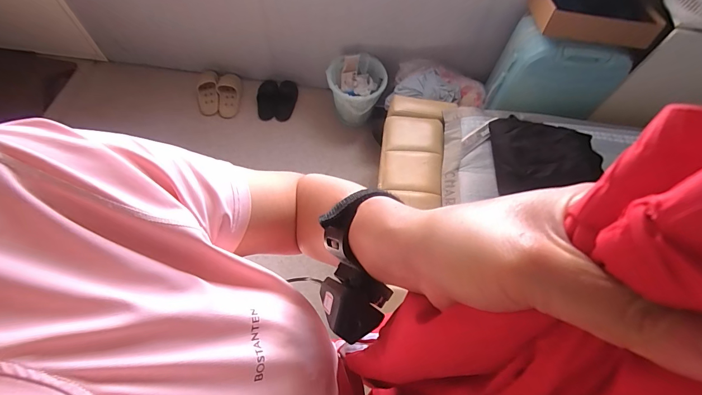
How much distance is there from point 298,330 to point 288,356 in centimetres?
2.3

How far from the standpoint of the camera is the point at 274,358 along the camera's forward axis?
22.6cm

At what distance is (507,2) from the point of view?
4.274 feet

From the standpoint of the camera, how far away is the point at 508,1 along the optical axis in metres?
1.300

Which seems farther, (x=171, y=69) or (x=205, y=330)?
(x=171, y=69)

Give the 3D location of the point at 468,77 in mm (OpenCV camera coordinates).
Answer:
(550, -560, 1595)

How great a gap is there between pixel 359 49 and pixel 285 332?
5.643ft

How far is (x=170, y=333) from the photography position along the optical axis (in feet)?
0.608

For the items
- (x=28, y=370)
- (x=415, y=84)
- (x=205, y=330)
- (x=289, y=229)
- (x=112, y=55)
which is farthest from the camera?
(x=112, y=55)

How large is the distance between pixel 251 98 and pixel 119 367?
5.931 ft

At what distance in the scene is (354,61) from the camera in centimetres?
161.1

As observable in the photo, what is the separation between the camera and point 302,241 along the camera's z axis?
12.64 inches

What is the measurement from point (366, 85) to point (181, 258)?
157.1cm

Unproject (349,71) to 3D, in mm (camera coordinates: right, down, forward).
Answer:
(-9, -603, 1634)

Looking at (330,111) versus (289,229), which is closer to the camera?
(289,229)

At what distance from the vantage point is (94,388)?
15.5 cm

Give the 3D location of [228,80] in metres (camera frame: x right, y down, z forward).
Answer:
(-0.650, -0.621, 1.818)

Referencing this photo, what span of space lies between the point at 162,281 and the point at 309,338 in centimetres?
11.7

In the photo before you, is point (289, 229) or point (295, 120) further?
point (295, 120)

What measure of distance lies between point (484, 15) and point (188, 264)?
153.7cm

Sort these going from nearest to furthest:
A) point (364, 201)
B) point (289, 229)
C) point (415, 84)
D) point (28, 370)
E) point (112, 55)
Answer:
point (28, 370), point (364, 201), point (289, 229), point (415, 84), point (112, 55)

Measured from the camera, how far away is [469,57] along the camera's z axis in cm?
153.2

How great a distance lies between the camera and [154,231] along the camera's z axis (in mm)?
196
